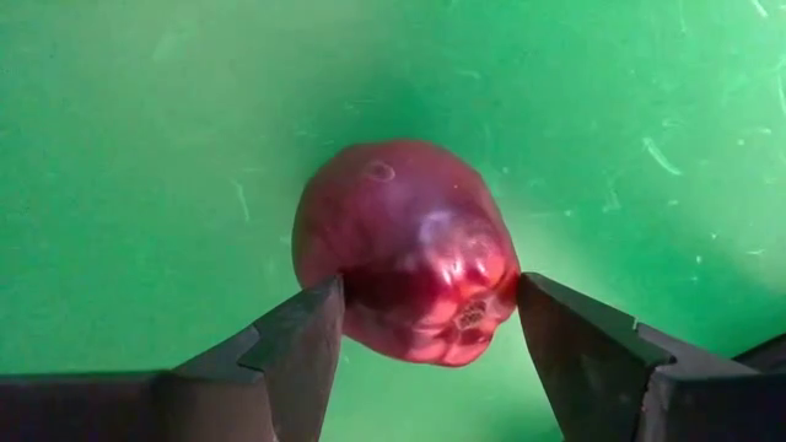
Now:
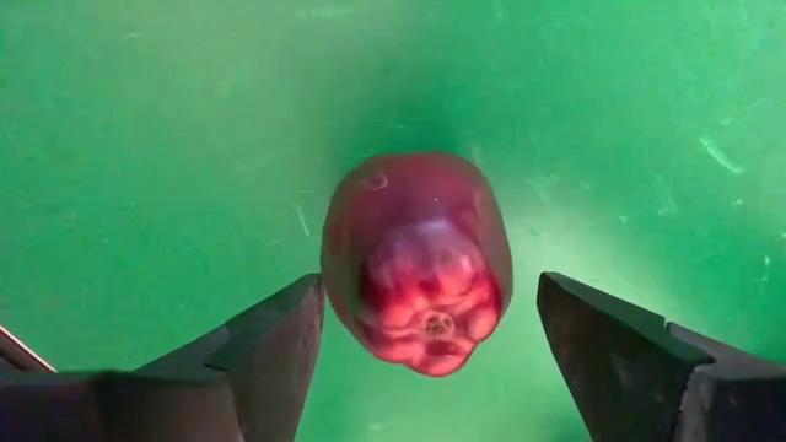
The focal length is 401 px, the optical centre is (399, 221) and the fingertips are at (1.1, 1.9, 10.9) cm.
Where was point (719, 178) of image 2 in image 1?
[658, 178]
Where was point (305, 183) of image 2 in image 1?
[247, 161]
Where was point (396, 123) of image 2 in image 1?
[345, 106]
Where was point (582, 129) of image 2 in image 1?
[534, 124]
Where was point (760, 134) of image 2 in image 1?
[698, 136]
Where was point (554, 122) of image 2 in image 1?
[507, 115]
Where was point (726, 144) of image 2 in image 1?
[666, 145]
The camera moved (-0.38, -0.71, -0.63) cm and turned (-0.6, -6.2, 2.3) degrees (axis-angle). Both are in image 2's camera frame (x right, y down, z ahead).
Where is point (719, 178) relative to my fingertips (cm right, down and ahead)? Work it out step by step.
Same point in image 1: (658, 178)
Lens distortion: small
Without the rotation = (658, 178) rotated by (0.6, 6.2, -2.3) degrees = (723, 158)
Parallax in y = 158 - 178 = -20 px
Pixels from centre = 158 - 221 = -63 px
Depth = (focal length * move down - pixels from centre * move ahead) / parallax = (401 * (-0.71) - (-63) * (-0.63)) / (-20) = (-284.71 - 39.69) / (-20) = -324.4 / (-20) = 16.2 cm
Right of the camera ~ 13.1 cm
Down from the camera ~ -1.8 cm
Offset = (right, down, depth) - fingertips = (13.1, -1.8, 16.2) - (1.1, 1.9, 10.9) = (12.0, -3.7, 5.3) cm
Between the fingers? no
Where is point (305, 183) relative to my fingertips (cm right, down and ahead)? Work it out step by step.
Same point in image 1: (247, 161)
Lens distortion: small
Without the rotation = (247, 161) rotated by (0.6, 6.2, -2.3) degrees = (292, 164)
Parallax in y = 164 - 183 = -19 px
Pixels from centre = 164 - 221 = -57 px
Depth = (focal length * move down - pixels from centre * move ahead) / parallax = (401 * (-0.71) - (-57) * (-0.63)) / (-19) = (-284.71 - 35.91) / (-19) = -320.62 / (-19) = 16.9 cm
Right of the camera = (x - centre x) * depth / focal length = (305 - 399) * 16.9 / 401 = -4.0 cm
Down from the camera = (y - centre y) * depth / focal length = (183 - 221) * 16.9 / 401 = -1.6 cm
Offset = (right, down, depth) - fingertips = (-4.0, -1.6, 16.9) - (1.1, 1.9, 10.9) = (-5.1, -3.5, 6.0) cm
Between the fingers? no
